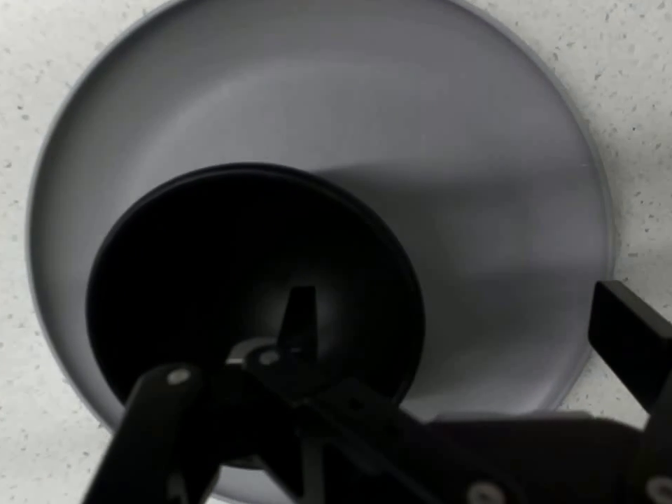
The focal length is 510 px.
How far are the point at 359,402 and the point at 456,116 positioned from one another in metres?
0.166

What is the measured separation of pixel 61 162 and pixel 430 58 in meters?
0.163

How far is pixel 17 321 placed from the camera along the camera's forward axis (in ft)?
0.855

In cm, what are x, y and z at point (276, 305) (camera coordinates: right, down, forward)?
(-2.4, 2.2, 21.3)

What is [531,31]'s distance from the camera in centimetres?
21.6

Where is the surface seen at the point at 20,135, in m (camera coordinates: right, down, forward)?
(-0.139, -0.052, 0.232)

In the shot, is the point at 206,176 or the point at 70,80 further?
the point at 70,80

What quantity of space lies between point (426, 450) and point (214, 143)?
0.605 ft

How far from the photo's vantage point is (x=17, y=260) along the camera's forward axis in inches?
9.87

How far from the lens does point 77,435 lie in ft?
0.925

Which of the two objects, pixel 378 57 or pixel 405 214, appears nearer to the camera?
pixel 378 57

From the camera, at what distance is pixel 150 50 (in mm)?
210

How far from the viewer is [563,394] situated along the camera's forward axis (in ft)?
0.841

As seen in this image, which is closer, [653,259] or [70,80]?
[70,80]

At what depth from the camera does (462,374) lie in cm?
26.5

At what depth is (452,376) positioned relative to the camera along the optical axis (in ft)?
0.870

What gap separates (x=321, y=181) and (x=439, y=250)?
9.3 centimetres
